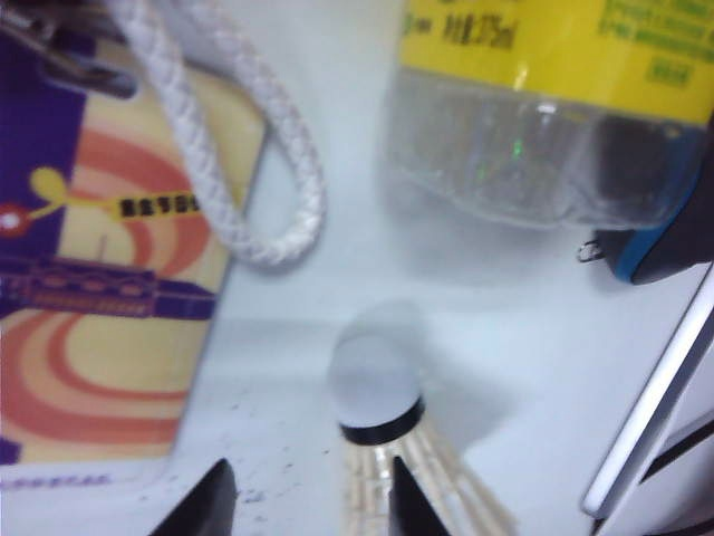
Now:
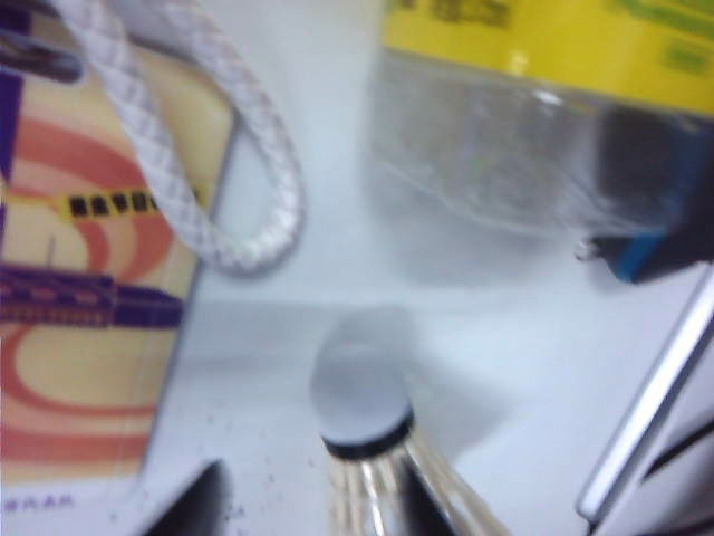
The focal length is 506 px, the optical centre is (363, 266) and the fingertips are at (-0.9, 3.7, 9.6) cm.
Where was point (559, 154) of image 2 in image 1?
[559, 159]
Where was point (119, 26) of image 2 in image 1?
[177, 50]
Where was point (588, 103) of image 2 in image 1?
[584, 113]
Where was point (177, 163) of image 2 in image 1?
[219, 169]
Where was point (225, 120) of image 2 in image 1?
[259, 131]
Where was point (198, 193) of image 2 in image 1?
[235, 196]
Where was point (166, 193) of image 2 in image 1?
[208, 196]
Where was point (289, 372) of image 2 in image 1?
[308, 362]
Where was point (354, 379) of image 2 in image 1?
[369, 370]
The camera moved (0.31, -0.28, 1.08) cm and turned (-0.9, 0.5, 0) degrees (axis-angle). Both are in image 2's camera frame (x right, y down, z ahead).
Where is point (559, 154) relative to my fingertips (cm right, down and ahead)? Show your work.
Match in image 1: (559, 159)
Lens distortion: small
Corrected for the turn = (559, 159) rotated by (0.9, -0.5, 0) degrees = (555, 151)
Parallax in x = 555 - 559 = -4 px, too small to triangulate
Estimated depth: about 8.2 cm
Right of the camera = (x - centre x) * depth / focal length = (559 - 363) * 8.2 / 506 = 3.2 cm
Down from the camera = (y - centre y) * depth / focal length = (154 - 266) * 8.2 / 506 = -1.8 cm
From the fingertips = (right, down, depth) - fingertips = (3.2, -1.8, 8.2) - (-0.9, 3.7, 9.6) = (4.1, -5.5, -1.4) cm
Is that point where the fingertips would close? no
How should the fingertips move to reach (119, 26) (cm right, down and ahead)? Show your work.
Match in image 1: (177, 50)
Lens distortion: small
Corrected for the turn = (177, 50) rotated by (0.9, -0.5, 0) degrees = (171, 40)
Parallax in x = 171 - 119 = 52 px
Pixels from centre = 171 - 363 = -192 px
Depth = (focal length * move right - pixels from centre * move ahead) / parallax = (506 * 0.31 - (-192) * 1.08) / 52 = (156.86 - (-207.36)) / 52 = 364.22 / 52 = 7.0 cm
Right of the camera = (x - centre x) * depth / focal length = (119 - 363) * 7.0 / 506 = -3.4 cm
Down from the camera = (y - centre y) * depth / focal length = (26 - 266) * 7.0 / 506 = -3.3 cm
From the fingertips = (right, down, depth) - fingertips = (-3.4, -3.3, 7.0) - (-0.9, 3.7, 9.6) = (-2.5, -7.0, -2.6) cm
Is that point where the fingertips would close? no
